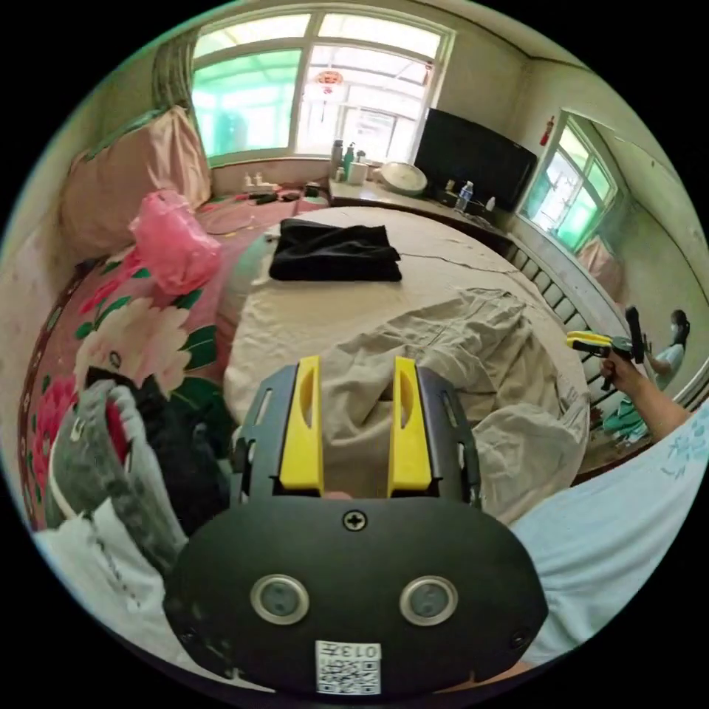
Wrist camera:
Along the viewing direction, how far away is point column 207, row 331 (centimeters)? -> 49.1
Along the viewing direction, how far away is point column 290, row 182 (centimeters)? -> 131.2
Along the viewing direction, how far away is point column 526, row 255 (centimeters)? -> 121.9
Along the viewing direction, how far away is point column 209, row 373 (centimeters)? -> 42.8
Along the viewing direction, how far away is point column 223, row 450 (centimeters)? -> 32.9
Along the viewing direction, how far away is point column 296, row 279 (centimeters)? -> 51.5
